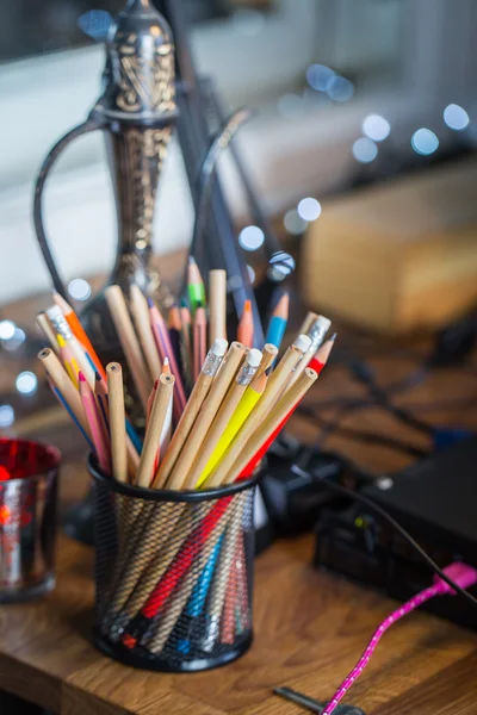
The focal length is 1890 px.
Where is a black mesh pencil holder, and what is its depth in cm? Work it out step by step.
Position in the image: (173, 574)
Opposite edges: (166, 491), (180, 670)
Apparent size = √((180 - 166)² + (670 - 491)²) = 180 px
True size ≈ 9.9 cm
Distance from the camera = focal length · true size / apparent size = 1890 · 9.9 / 180 = 104.0 cm
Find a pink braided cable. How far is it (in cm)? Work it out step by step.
Position in the image: (377, 639)
Opposite edges: (322, 714), (435, 583)
Apparent size = √((435 - 322)² + (714 - 583)²) = 173 px
True size ≈ 10.0 cm
Distance from the camera = focal length · true size / apparent size = 1890 · 10.0 / 173 = 109.2 cm
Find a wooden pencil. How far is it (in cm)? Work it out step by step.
Position in the image: (222, 579)
Opposite edges: (206, 651), (239, 499)
Apparent size = √((239 - 206)² + (651 - 499)²) = 156 px
True size ≈ 8.6 cm
Distance from the camera = focal length · true size / apparent size = 1890 · 8.6 / 156 = 104.2 cm
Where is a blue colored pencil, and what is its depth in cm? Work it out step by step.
Position in the image: (199, 595)
Opposite edges: (180, 652), (222, 534)
Apparent size = √((222 - 180)² + (652 - 534)²) = 125 px
True size ≈ 6.9 cm
Distance from the camera = focal length · true size / apparent size = 1890 · 6.9 / 125 = 104.3 cm
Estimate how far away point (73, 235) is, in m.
1.596
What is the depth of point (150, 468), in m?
1.008
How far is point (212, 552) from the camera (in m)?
1.033
